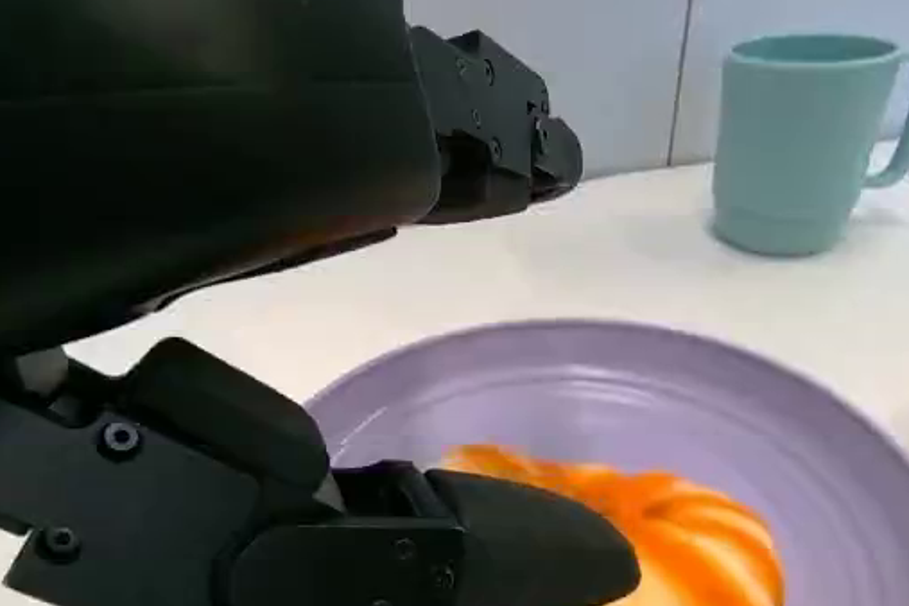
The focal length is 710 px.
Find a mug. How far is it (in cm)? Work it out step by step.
Position in the image: (805, 95)
Edge pixels: (815, 251), (834, 35)
Size in pixels = sqrt((834 - 815)**2 + (251 - 35)**2) = 217 px
Physical size ~ 9.5 cm
Distance = focal length * physical size / size in pixels = 710 * 9.5 / 217 = 31.1 cm
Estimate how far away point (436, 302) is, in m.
0.332
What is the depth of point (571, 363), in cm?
26.4
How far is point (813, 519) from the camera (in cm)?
20.8
